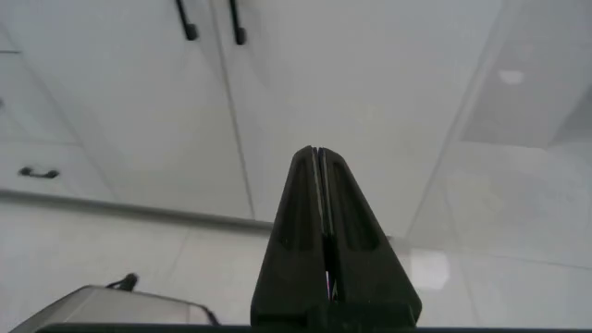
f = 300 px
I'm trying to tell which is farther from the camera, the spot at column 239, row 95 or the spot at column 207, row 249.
spot at column 207, row 249

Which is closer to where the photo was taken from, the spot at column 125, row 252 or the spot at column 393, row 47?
spot at column 393, row 47

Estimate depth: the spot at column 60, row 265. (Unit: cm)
82.7

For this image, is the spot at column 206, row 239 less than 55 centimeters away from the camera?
no

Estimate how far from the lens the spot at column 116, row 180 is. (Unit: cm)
78.9

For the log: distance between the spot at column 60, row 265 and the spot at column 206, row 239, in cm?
40.0

